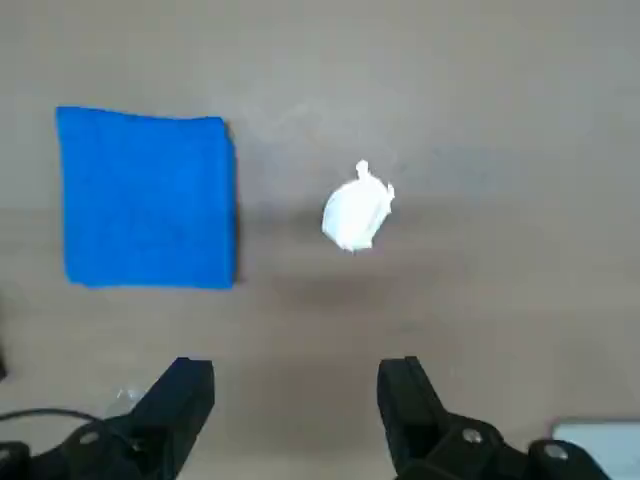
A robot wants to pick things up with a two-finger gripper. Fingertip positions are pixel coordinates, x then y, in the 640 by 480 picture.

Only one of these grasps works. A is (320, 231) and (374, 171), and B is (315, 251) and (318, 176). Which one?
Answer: A

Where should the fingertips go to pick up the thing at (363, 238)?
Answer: [[328, 183], [384, 229]]

